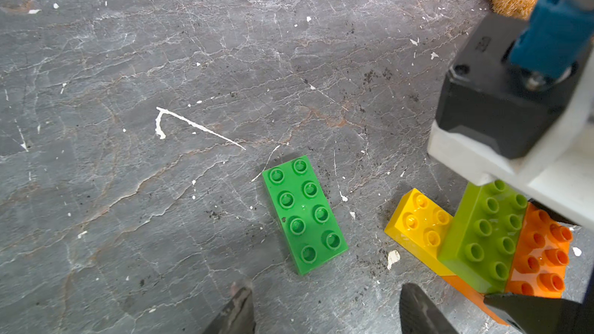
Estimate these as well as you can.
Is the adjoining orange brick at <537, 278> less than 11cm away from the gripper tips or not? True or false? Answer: false
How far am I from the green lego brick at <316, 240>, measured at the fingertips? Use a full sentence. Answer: From the end effector fingertips to the green lego brick at <316, 240> it is 55mm.
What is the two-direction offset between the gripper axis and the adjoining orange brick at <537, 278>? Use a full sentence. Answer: Aligning the claw with the adjoining orange brick at <537, 278> in the end effector's frame takes 124mm to the right and 39mm down.
